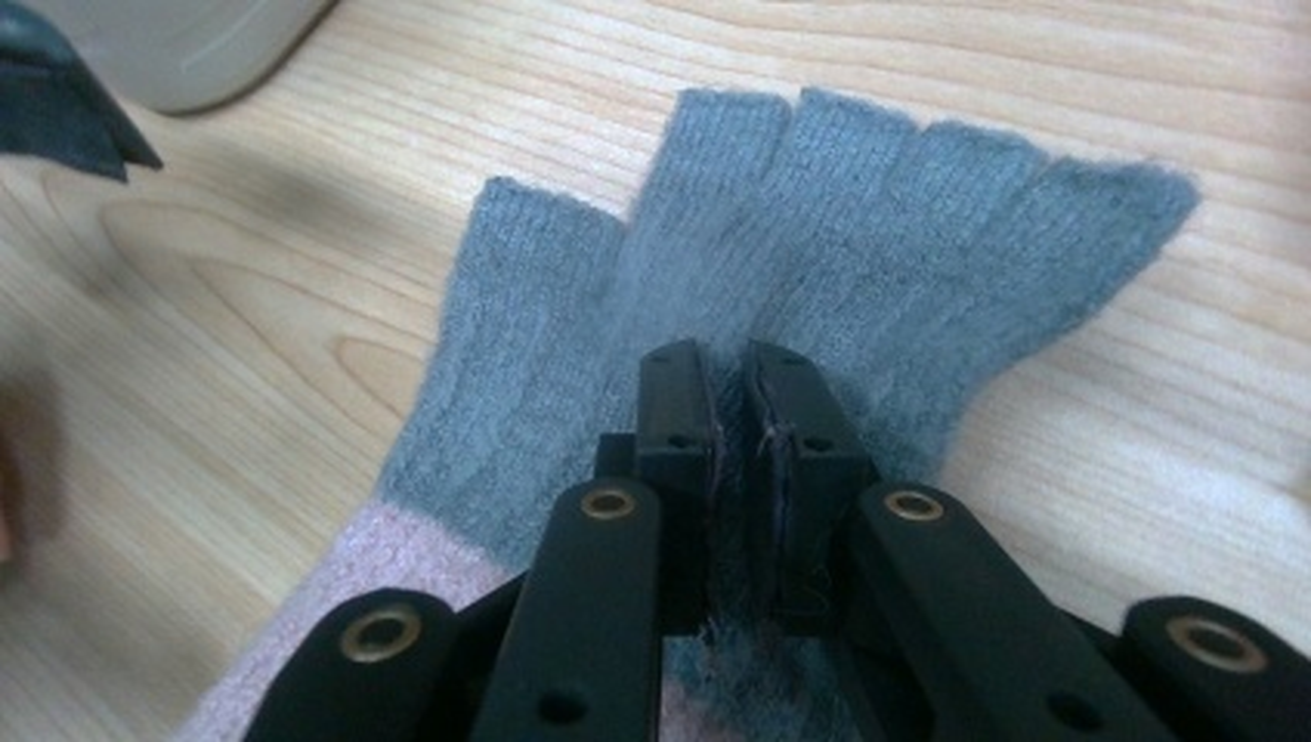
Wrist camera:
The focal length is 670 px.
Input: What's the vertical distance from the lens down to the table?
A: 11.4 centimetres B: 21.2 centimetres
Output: A: 11.4 centimetres
